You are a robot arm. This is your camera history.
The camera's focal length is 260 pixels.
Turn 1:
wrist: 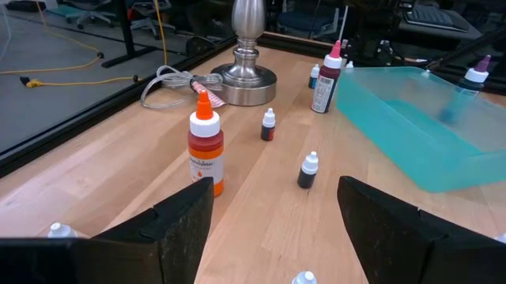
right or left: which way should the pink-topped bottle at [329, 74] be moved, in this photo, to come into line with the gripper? left
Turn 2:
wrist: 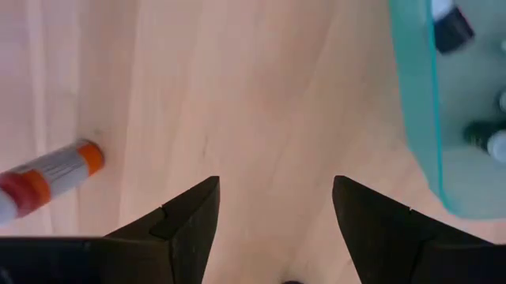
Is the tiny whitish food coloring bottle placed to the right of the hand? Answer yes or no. No
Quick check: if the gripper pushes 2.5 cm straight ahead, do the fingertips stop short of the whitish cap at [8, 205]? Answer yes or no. Yes
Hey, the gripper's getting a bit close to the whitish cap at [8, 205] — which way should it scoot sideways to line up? left
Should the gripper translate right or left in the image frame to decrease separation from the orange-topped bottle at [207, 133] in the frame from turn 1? left
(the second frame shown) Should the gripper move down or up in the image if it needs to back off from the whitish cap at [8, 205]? up
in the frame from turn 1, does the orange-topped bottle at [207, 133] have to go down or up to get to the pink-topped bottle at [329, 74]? up
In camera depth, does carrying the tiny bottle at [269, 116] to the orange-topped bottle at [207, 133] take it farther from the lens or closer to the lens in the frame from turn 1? closer
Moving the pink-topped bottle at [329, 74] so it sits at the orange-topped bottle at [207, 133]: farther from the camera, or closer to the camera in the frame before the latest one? closer
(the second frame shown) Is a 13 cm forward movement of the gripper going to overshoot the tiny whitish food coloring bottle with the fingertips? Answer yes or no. Yes
